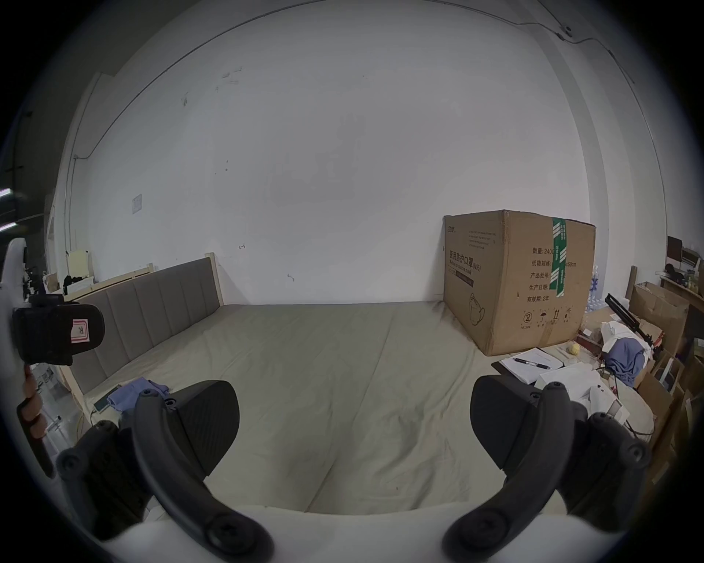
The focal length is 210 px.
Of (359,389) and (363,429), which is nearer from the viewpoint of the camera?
(363,429)

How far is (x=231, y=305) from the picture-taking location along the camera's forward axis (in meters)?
1.31

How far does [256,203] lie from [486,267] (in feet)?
4.17

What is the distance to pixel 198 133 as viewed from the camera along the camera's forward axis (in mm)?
1045

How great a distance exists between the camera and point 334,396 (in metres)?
0.51

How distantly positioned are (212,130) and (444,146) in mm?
1598

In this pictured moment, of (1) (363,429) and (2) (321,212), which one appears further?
(2) (321,212)

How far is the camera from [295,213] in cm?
116.0

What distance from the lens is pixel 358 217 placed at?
1.13m

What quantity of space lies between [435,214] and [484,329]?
27.59 inches

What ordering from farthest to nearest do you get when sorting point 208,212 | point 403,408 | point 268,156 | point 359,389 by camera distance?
point 208,212 > point 268,156 > point 359,389 > point 403,408

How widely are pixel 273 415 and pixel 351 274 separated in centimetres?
89.0

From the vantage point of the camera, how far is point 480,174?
0.97 metres

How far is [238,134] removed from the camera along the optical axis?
3.428ft

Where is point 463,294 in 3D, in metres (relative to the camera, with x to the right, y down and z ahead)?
(0.508, 0.057, 0.863)

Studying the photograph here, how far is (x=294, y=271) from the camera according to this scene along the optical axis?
49.16 inches

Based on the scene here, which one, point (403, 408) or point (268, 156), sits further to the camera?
point (268, 156)

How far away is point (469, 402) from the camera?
0.43 m

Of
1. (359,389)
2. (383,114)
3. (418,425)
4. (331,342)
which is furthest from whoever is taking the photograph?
(383,114)

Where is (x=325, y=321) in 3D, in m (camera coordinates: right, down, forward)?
(-0.125, 0.193, 0.996)

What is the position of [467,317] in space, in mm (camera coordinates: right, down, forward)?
(504, 156, 813)

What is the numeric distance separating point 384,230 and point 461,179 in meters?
0.56

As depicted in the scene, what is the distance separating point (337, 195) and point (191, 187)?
114.7 cm
